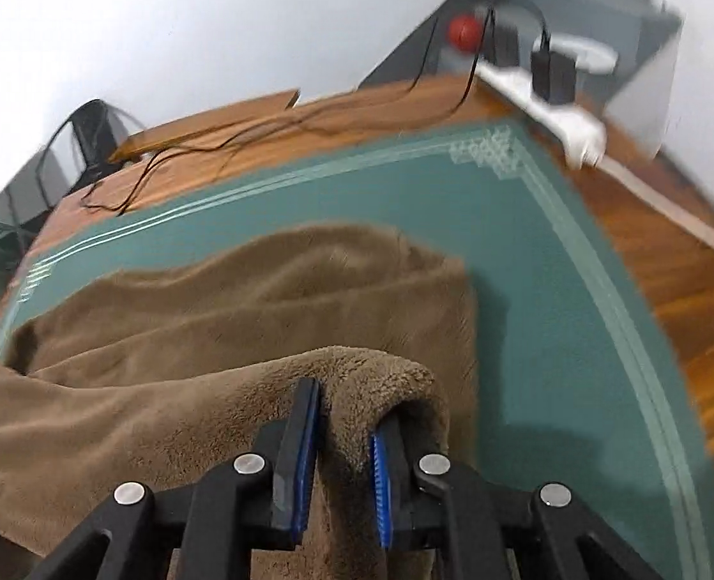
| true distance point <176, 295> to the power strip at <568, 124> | 432 mm |
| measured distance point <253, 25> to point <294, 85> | 368 mm |
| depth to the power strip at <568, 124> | 355 mm |
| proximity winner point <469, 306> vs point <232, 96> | Point <469, 306> |
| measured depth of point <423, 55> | 1659 mm |
